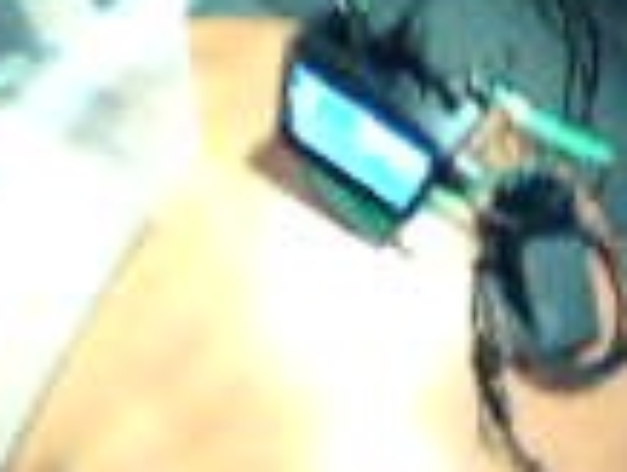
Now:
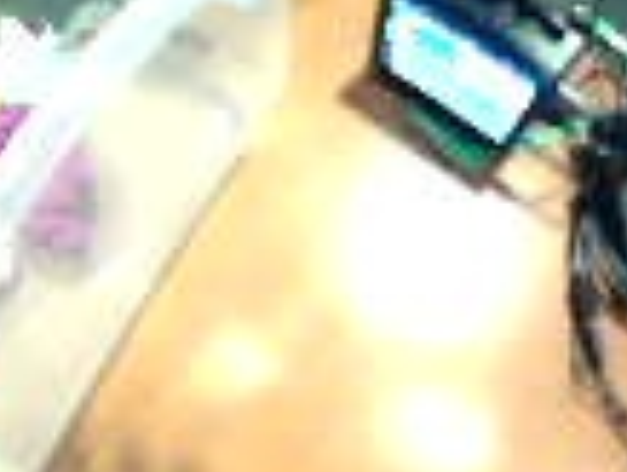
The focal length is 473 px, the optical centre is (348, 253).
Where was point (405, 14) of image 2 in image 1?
[306, 83]
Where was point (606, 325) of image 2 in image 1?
[511, 382]
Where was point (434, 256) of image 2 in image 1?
[338, 320]
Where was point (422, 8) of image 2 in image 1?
[322, 78]
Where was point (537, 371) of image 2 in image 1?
[447, 426]
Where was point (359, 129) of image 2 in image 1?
[266, 193]
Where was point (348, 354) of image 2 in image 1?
[256, 417]
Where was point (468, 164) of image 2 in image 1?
[372, 229]
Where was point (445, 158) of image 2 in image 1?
[350, 223]
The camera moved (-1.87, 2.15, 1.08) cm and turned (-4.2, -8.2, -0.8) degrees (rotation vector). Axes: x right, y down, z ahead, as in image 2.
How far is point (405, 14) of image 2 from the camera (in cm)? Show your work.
Same point in image 1: (306, 83)
Lens distortion: too large to triangulate
Estimated depth ~ 27.4 cm
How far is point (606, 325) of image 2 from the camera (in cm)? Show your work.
Same point in image 1: (511, 382)
Lens distortion: too large to triangulate
Estimated depth ~ 31.3 cm
